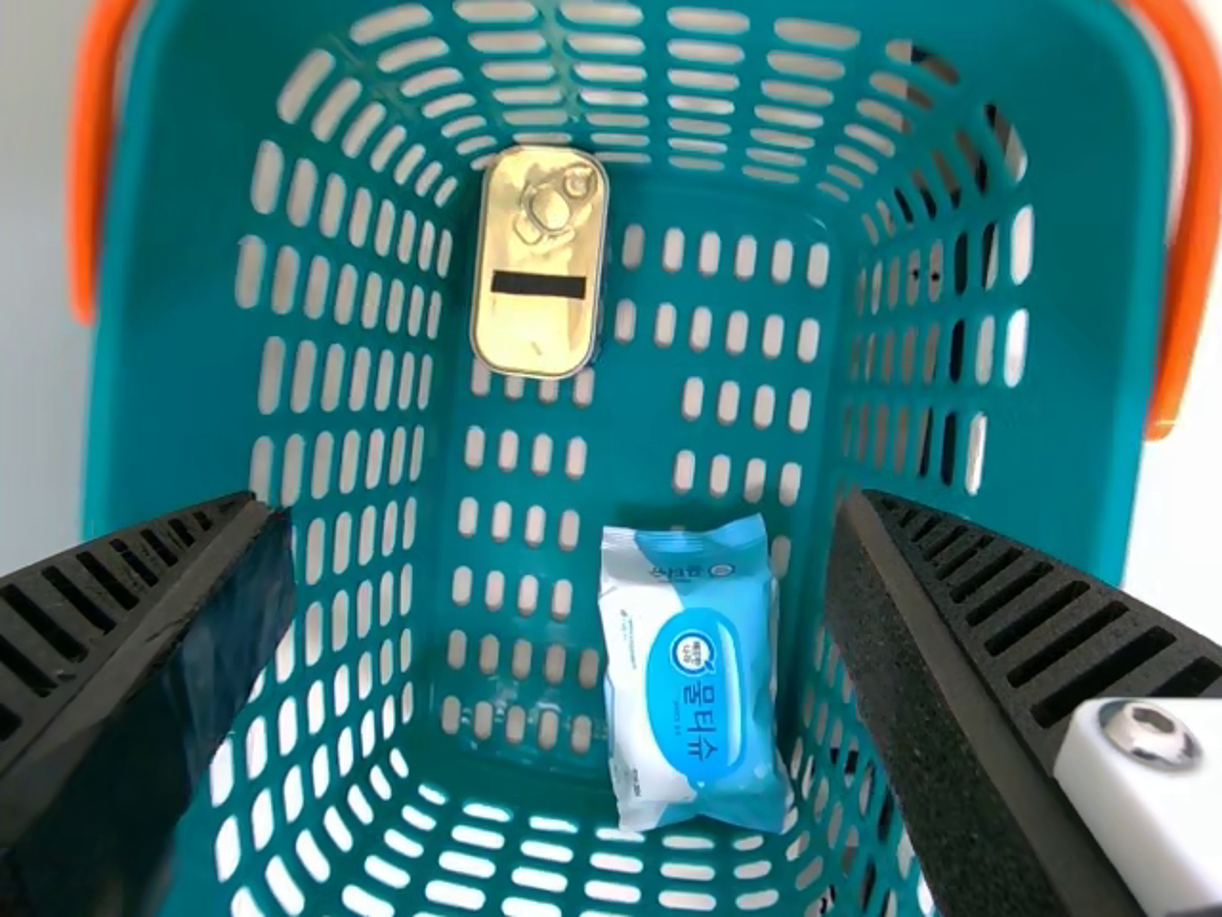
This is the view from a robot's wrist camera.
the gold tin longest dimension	10.2 cm
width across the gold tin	5.8 cm
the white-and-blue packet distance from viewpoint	33.4 cm
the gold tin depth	33.2 cm
